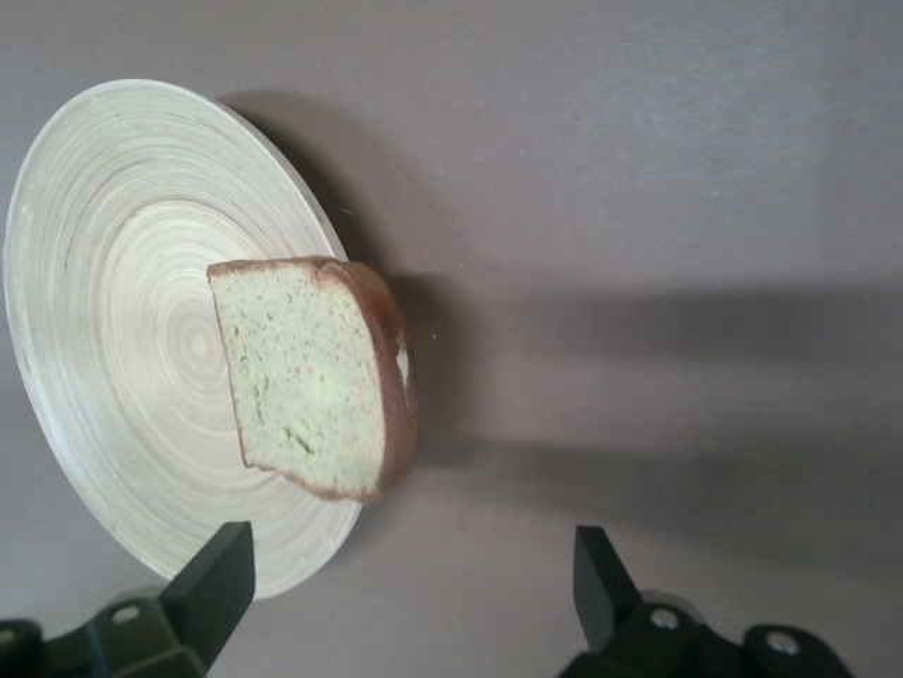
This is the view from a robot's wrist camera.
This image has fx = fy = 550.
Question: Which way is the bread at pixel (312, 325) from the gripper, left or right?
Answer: left

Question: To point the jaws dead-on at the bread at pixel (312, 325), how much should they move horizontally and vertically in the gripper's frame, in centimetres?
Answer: 4.8 centimetres left, then 5.8 centimetres up

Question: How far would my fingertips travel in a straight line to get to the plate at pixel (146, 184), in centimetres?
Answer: approx. 27.2 centimetres

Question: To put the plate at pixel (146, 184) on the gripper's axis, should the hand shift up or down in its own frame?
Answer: up

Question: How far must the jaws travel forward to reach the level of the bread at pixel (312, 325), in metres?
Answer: approx. 0.073 metres

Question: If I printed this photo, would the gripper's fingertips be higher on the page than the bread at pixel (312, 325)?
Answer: no

